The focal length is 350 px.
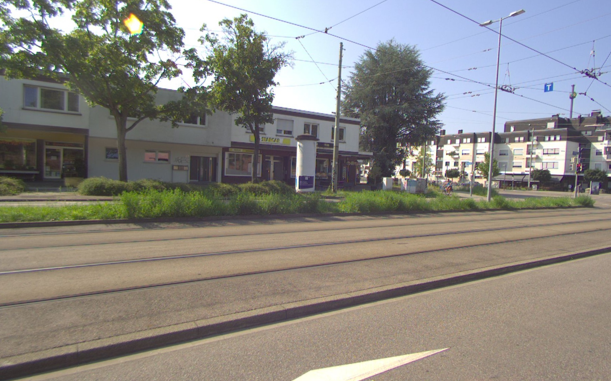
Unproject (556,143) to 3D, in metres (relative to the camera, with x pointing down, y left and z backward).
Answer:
(-9.45, -52.19, -75.45)

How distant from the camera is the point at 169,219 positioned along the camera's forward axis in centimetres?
961

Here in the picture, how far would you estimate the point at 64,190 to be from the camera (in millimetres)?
16780

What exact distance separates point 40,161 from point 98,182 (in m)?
10.2

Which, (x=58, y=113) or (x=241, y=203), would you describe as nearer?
(x=241, y=203)

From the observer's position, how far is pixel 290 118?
32.1 m

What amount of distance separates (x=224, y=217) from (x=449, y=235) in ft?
20.6

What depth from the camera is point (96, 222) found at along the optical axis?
8.57 metres

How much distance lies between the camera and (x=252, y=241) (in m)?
7.42

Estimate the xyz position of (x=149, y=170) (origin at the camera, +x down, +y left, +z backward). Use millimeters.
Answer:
(-1475, 12156, -27327)

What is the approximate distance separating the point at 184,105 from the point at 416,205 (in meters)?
12.6

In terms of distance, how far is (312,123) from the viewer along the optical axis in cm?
3842

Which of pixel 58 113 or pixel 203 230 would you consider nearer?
pixel 203 230

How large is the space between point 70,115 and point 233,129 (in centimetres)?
1134

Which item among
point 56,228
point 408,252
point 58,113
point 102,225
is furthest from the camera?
point 58,113

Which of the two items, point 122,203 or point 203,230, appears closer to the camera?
point 203,230

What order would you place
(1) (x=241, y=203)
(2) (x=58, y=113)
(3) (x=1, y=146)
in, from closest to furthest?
(1) (x=241, y=203) → (2) (x=58, y=113) → (3) (x=1, y=146)

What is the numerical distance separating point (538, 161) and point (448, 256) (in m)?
85.9

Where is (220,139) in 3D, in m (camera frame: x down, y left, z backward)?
(-3.99, 6.85, -28.37)

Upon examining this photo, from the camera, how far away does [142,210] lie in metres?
9.61

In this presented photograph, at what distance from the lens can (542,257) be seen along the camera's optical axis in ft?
24.7

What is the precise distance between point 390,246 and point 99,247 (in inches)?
226

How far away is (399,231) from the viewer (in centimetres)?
972
